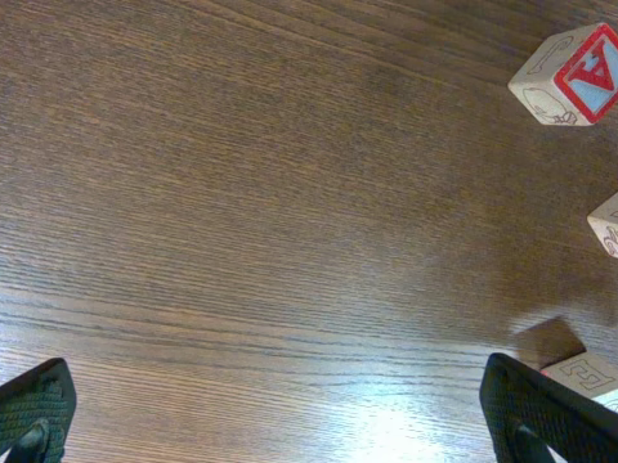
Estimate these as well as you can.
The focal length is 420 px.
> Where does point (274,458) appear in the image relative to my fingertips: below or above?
below
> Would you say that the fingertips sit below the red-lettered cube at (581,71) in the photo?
yes
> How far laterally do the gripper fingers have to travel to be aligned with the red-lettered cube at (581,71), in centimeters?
12.5 right
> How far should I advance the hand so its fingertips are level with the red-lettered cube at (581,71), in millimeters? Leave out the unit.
112
